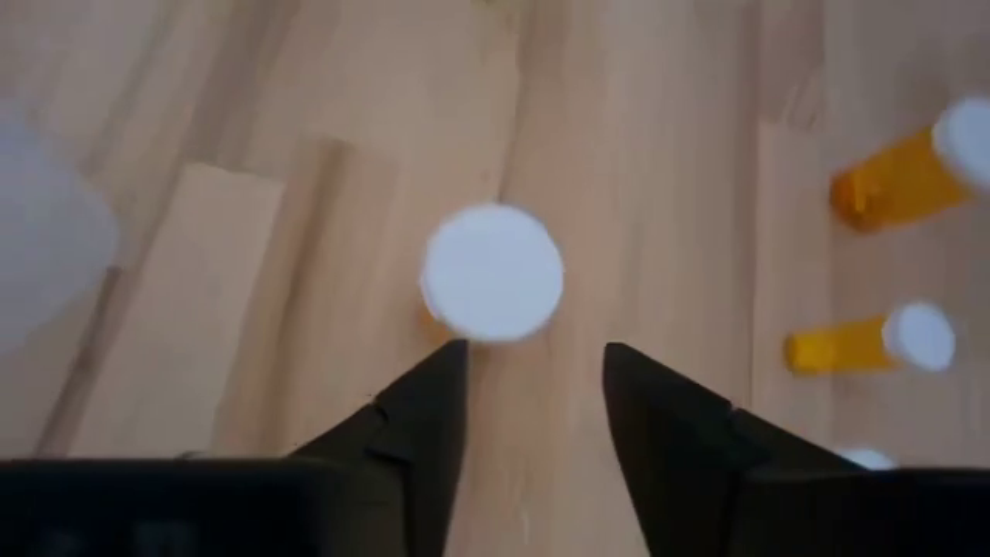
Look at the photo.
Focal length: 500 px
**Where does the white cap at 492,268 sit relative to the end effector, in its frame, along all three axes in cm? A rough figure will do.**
Left by 1 cm, up by 0 cm and forward by 6 cm

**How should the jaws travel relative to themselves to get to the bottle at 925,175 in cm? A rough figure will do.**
Right by 20 cm, up by 2 cm and forward by 15 cm

